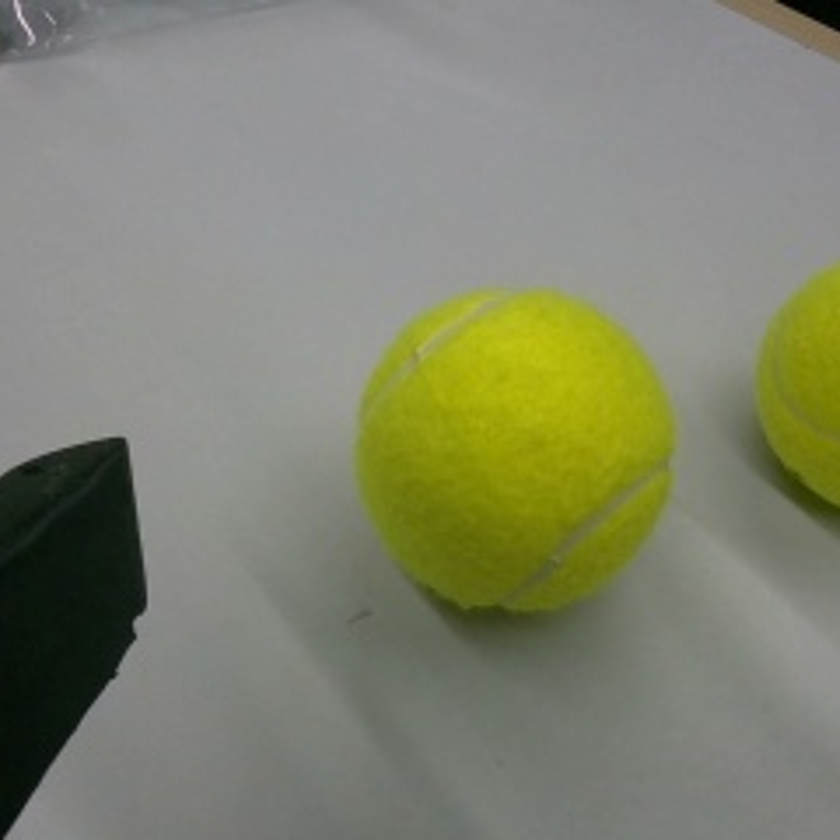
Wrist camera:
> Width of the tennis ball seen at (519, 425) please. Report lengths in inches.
Approximately 2.3 in.
